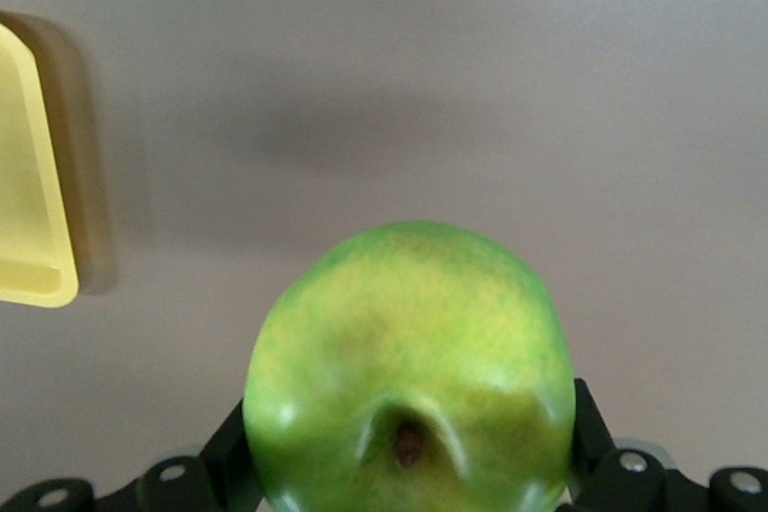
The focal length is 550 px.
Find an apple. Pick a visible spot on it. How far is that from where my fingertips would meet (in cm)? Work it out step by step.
Where the fingertips would meet: at (419, 397), depth ≈ 16.4 cm
Apple: at (410, 397), depth ≈ 11.3 cm
Forward = object depth - fingertip depth = 11.3 - 16.4 = -5.1 cm
Right of the fingertips ≈ 0.2 cm
Down from the fingertips ≈ -1.9 cm
Straight-line distance = √(forward² + right² + down²) = √((-5.1)² + 0.2² + (-1.9)²) = 5.4 cm
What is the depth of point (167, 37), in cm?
41.7
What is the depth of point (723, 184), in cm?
43.9
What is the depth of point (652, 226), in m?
0.460
